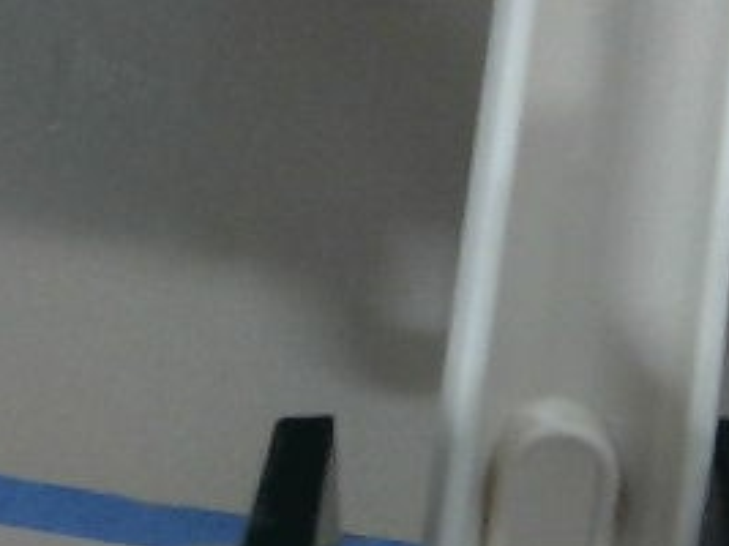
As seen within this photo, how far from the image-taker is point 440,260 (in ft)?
0.742

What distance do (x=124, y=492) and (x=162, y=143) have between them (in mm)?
66

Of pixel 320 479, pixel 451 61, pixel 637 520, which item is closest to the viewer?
pixel 320 479

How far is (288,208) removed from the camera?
0.226 m

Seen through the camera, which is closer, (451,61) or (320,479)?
(320,479)

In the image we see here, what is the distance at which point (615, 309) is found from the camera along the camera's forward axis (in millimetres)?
161

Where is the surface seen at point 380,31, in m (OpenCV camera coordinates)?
(0.003, -0.042, 0.219)

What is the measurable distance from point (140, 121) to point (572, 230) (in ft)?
0.305

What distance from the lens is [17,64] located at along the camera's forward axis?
22.4 cm

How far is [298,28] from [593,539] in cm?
10.5

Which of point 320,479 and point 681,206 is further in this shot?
point 681,206

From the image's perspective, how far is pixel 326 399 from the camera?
0.763ft

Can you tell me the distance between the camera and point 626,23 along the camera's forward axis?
6.38 inches

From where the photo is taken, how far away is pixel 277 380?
232mm

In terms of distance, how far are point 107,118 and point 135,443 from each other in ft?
0.196

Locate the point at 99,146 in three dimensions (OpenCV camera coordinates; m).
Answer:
(-0.047, -0.023, 0.226)

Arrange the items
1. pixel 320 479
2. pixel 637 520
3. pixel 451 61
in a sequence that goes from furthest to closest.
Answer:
1. pixel 451 61
2. pixel 637 520
3. pixel 320 479

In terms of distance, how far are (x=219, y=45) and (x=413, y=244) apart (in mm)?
49

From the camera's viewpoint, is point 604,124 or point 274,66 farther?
point 274,66

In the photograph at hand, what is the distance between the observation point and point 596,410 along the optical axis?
161 millimetres

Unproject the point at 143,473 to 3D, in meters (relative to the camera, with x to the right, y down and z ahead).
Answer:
(-0.041, 0.037, 0.237)

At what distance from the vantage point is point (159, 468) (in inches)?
9.33

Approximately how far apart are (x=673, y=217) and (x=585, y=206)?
0.038 feet
